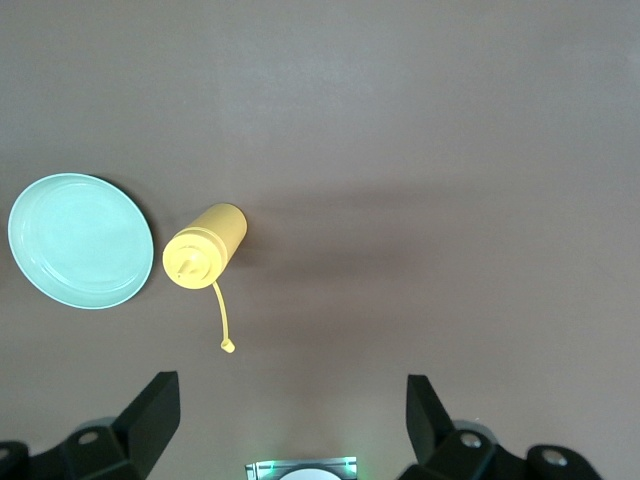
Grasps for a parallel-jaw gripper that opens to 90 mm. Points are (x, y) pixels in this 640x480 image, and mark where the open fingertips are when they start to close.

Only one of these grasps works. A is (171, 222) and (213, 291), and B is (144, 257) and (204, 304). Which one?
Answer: A

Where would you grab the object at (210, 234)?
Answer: [[167, 230], [227, 280]]

